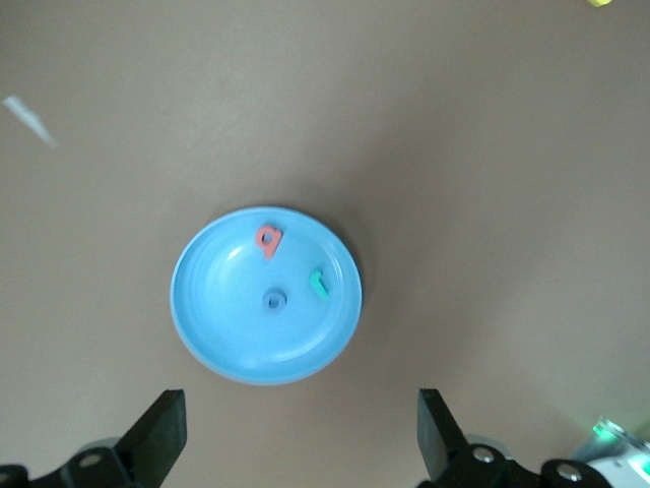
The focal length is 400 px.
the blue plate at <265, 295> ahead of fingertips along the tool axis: 0.262 m
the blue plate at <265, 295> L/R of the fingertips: left
